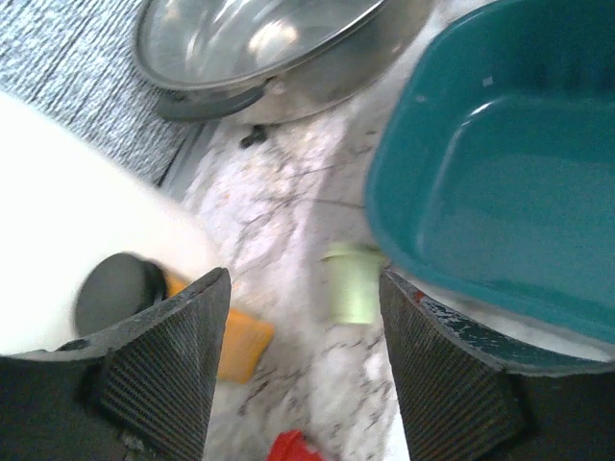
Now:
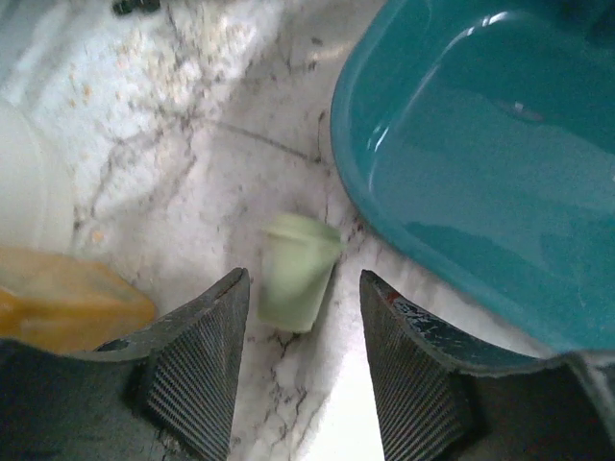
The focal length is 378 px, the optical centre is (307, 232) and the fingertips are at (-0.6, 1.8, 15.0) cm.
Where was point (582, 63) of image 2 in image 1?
[573, 113]
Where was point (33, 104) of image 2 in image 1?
[196, 211]
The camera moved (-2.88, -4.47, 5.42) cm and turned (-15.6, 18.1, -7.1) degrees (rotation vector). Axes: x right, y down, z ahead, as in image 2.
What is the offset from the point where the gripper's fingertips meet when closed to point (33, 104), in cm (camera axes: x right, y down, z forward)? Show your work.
Same point in image 1: (196, 211)
Lens distortion: small
With the camera's turn undone = (196, 211) rotated by (15.6, -18.1, 7.1) degrees = (46, 64)
Shift in y = 64 - 104 = -40 px
Pixels from centre = 64 - 232 = -168 px
Depth = (focal length · move down - pixels from centre · move ahead) / shift = (378 · (-4.47) - (-168) · 5.42) / (-40) = (-1689.66 - (-910.56)) / (-40) = -779.1 / (-40) = 19.5 cm
Right of the camera ≈ -14.4 cm
Down from the camera ≈ -6.7 cm
Offset = (right, down, depth) - fingertips = (-14.4, -6.7, 19.5) - (-0.6, 1.8, 15.0) = (-13.8, -8.5, 4.5) cm
Between the fingers? no
